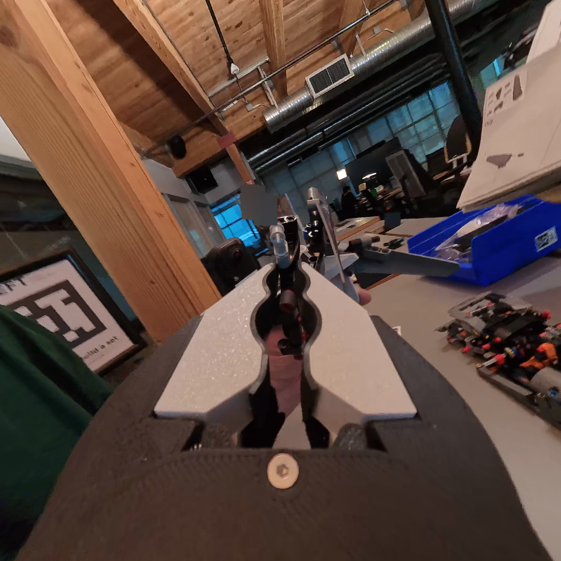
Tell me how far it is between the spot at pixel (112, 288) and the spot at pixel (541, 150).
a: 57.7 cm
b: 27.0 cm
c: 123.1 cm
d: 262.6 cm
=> d
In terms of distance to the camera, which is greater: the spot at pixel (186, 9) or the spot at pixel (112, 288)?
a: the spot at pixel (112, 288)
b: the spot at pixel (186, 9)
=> b
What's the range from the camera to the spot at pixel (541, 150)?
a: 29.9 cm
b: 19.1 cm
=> a
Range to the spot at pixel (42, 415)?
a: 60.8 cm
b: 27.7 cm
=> b
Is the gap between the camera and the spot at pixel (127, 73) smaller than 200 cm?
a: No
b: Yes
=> a
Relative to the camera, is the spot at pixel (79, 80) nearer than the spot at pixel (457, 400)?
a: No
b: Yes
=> a
